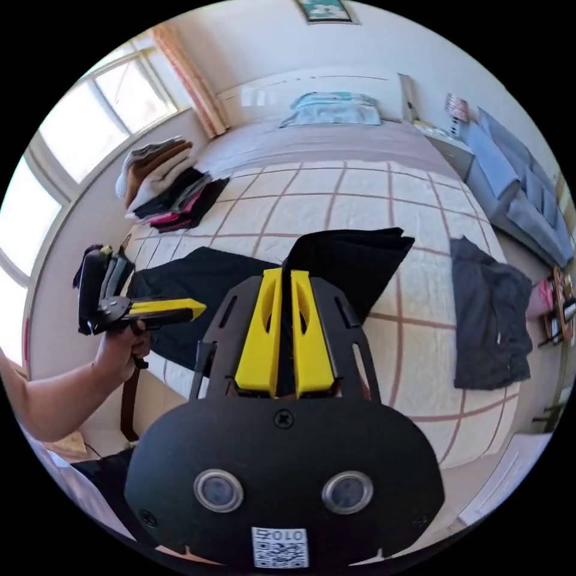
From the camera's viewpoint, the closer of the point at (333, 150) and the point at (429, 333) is the point at (429, 333).
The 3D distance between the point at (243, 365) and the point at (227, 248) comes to 53 cm.
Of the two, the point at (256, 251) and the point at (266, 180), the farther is the point at (266, 180).
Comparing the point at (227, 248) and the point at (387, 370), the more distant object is the point at (227, 248).
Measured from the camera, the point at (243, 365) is 6 cm away.
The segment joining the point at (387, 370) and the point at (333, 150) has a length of 98 cm.
